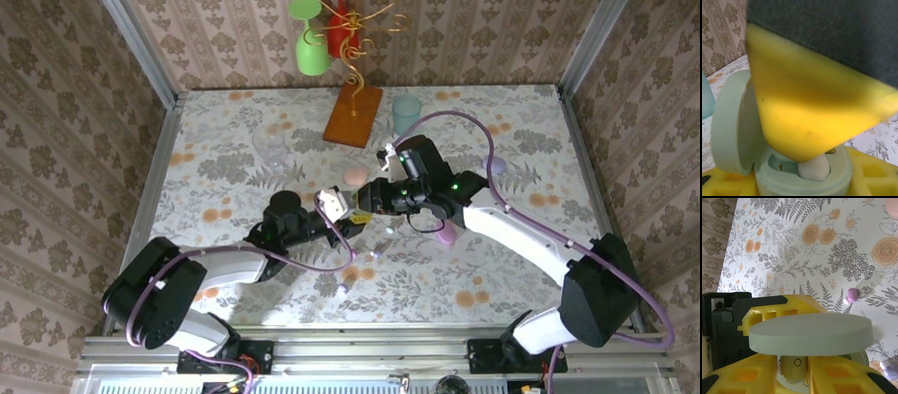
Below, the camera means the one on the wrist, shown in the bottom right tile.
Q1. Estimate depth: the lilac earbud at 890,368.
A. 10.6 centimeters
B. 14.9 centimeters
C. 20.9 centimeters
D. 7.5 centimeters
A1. C

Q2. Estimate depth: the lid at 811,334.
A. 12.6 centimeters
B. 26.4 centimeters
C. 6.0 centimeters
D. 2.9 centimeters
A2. C

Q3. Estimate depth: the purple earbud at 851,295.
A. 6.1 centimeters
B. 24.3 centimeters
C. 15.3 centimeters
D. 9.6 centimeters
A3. B

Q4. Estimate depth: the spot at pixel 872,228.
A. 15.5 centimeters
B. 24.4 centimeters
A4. B

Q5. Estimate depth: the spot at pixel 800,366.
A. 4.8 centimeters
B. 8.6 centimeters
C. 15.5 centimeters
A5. B

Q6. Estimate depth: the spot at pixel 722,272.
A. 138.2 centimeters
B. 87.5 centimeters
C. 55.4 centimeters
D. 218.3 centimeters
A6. C

